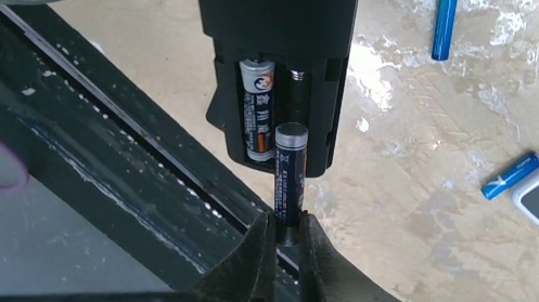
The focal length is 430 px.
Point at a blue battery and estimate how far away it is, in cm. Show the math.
Location: (512, 175)
Edges: (484, 195), (538, 156)
Apparent size = sqrt((538 - 484)^2 + (195 - 156)^2) = 67 px
Actual size ≈ 4.3 cm
Distance from the camera = focal length * actual size / apparent size = 430 * 4.3 / 67 = 27.6 cm
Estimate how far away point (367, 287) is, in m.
0.082
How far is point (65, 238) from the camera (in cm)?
42.0
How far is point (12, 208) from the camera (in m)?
0.414
